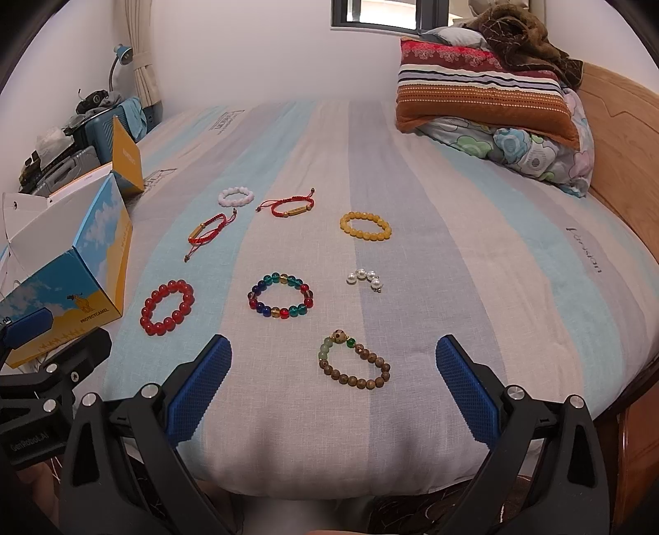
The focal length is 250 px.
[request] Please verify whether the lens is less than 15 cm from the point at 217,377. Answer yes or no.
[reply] Yes.
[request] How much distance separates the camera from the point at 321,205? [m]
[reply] It's roughly 0.396 m from the lens.
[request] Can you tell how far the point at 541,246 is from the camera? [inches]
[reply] 13.7 in.
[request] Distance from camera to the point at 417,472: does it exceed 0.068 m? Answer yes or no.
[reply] Yes.
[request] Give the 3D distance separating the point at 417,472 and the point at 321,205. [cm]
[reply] Looks like 37.3 cm.
